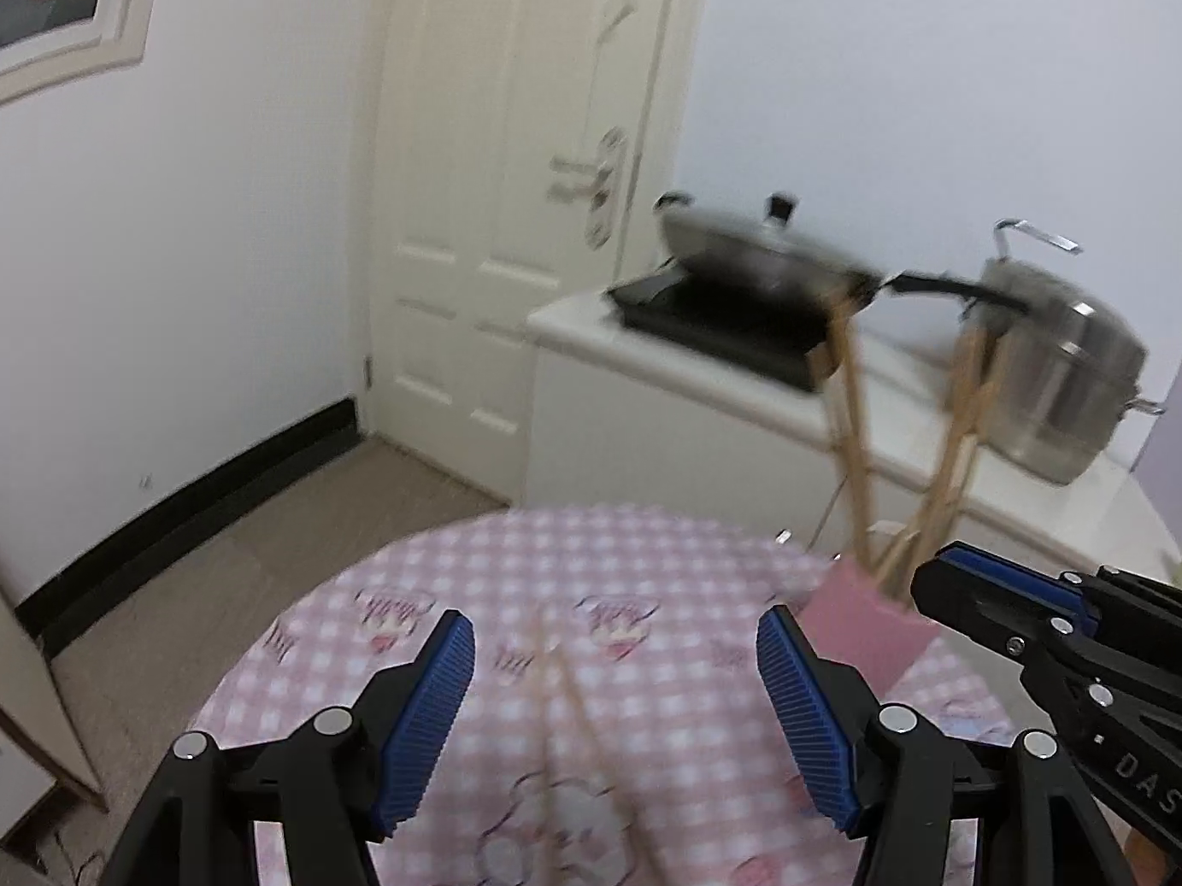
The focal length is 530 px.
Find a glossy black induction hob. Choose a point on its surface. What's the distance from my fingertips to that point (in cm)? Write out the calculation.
Where the fingertips would meet: pixel (614, 619), depth ≈ 13.1 cm
Glossy black induction hob: pixel (732, 326), depth ≈ 58.1 cm
Ahead = object depth − fingertip depth = 58.1 − 13.1 = 45.0 cm
Right of the fingertips ≈ 13.6 cm
Down from the fingertips ≈ -21.3 cm
Straight-line distance = √(ahead² + right² + down²) = √(45.0² + 13.6² + (-21.3)²) = 51.6 cm
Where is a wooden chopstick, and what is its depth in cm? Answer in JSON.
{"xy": [638, 831], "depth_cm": 23.0}
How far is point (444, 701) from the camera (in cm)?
9.7
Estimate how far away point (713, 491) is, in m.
0.58
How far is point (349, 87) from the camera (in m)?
1.04
